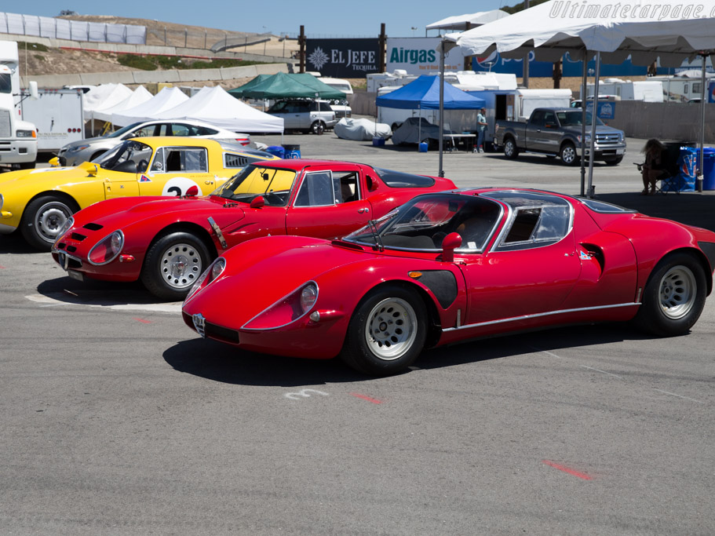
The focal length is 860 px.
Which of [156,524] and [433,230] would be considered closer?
[156,524]

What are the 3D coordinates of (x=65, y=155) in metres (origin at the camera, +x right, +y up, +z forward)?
(-7.29, 2.80, 21.27)

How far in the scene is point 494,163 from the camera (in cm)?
2774

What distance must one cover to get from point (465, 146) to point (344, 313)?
29144 millimetres

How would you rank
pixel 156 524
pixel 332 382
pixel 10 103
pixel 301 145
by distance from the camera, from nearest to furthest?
pixel 156 524 < pixel 332 382 < pixel 10 103 < pixel 301 145

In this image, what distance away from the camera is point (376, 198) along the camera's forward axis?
9.35 meters

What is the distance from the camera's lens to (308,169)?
8.92 m

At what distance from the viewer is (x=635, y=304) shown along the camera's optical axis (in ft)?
22.4

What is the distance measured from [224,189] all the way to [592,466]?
5.68 metres

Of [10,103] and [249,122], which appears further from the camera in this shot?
[249,122]

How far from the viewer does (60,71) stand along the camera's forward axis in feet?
233

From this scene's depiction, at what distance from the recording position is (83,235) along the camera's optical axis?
8.26m

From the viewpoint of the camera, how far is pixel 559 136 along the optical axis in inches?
1096

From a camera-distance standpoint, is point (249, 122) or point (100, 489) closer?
point (100, 489)

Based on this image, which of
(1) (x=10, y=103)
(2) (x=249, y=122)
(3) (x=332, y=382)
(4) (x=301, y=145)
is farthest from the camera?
(4) (x=301, y=145)

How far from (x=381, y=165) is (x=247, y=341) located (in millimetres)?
21296

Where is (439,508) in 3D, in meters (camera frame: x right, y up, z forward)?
(0.37, -1.10, 3.91)

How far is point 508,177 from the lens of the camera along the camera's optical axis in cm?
2253

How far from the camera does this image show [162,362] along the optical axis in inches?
243

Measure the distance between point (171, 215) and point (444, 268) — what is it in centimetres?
330

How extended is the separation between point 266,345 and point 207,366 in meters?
0.73

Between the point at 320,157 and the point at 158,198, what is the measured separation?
19.8 metres

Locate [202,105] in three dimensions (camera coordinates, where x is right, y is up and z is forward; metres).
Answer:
(-4.78, 4.99, 26.23)
